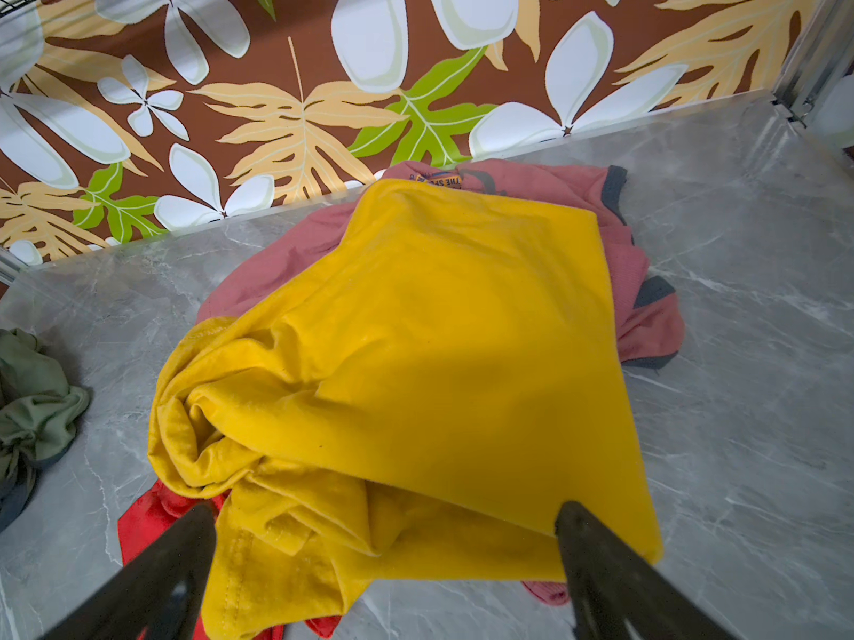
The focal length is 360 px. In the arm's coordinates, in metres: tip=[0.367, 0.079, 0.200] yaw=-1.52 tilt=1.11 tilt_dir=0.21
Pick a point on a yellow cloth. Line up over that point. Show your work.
Yellow cloth: at (413, 398)
Spot straight below the gripper: (434, 551)
Error right in the image ≈ -0.002 m
Error up in the image ≈ 0.060 m
Image right, in the arm's axes = (cos(yaw), sin(yaw)) = (cos(-1.52), sin(-1.52)) = (0.051, -0.999)
Image up, in the arm's axes = (-sin(yaw), cos(yaw)) = (0.999, 0.051)
Move = error right × image right + error up × image up = -0.002 × (0.051, -0.999) + 0.060 × (0.999, 0.051) = (0.060, 0.005) m
New position = tip + move = (0.367, 0.079) + (0.060, 0.005) = (0.427, 0.084) m
Length of the move = √(0.060² + 0.005²) = 0.060 m
Lined up already (within 0.02 m)? 0.060 ≥ 0.02, so no
